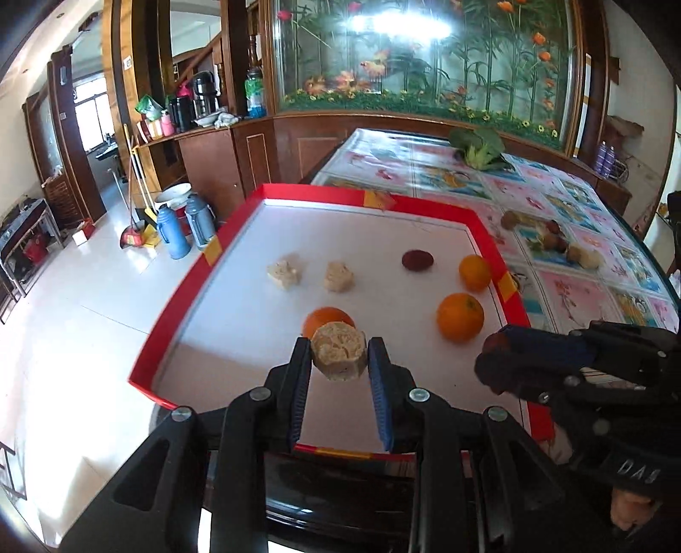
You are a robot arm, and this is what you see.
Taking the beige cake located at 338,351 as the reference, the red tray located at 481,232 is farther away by 137mm.
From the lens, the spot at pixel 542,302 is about 203mm away.
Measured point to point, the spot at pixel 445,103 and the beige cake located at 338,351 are 1478mm apart.
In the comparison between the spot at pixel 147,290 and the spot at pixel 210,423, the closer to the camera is the spot at pixel 210,423.
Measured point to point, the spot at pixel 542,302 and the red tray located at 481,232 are 100mm apart.
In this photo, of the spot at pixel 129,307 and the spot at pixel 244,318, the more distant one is the spot at pixel 129,307.
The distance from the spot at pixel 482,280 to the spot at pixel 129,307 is 1651mm.
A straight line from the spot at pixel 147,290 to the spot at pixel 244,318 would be 1513mm long.
